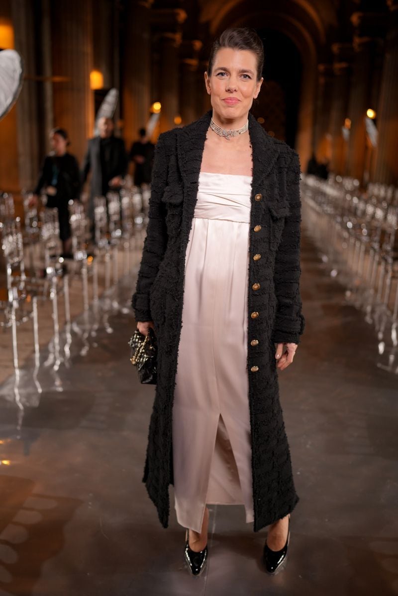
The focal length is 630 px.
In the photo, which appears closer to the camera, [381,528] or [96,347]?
[381,528]

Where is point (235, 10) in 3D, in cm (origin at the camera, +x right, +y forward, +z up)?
(277, 4794, 2210)

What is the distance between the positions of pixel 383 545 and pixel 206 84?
2.61 meters

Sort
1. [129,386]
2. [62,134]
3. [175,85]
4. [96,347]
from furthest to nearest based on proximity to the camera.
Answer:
[175,85]
[62,134]
[96,347]
[129,386]

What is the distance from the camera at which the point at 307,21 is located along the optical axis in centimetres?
4778

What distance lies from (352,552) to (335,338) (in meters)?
3.88

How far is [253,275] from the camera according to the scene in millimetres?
2703

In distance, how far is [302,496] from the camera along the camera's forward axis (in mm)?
3908

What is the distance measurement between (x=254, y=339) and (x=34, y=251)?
10.1 metres

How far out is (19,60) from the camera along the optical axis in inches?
186

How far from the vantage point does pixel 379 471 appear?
421cm

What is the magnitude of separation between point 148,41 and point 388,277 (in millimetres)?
19479

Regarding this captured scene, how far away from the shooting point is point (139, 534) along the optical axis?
137 inches

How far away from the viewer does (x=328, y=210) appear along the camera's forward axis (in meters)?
15.4

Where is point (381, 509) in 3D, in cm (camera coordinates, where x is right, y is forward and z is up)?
(110, 378, -128)

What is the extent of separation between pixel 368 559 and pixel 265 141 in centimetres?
225

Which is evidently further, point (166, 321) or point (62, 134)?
point (62, 134)

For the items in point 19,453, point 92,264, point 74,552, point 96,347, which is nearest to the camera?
point 74,552

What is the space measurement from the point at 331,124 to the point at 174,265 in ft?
132

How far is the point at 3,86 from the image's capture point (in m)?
4.66

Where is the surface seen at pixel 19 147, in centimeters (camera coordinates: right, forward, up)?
(-410, 1427, 343)

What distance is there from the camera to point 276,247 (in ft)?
9.12
